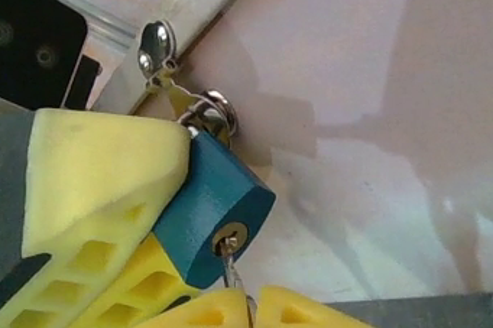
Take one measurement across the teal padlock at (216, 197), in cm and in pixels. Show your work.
True span ~ 2.4 cm
Opposite edges: (169, 257), (243, 164)
Span in the image = sqrt((243 - 169)**2 + (257 - 164)**2) = 119 px
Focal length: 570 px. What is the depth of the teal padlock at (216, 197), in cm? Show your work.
Distance from the camera = focal length * true span / span in the image = 570 * 2.4 / 119 = 11.5 cm
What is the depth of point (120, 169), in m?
0.118
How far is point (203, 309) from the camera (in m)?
0.082
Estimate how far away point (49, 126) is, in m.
0.128
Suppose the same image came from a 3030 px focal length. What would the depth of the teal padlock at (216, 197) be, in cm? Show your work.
Distance from the camera = focal length * true span / span in the image = 3030 * 2.4 / 119 = 61.1 cm
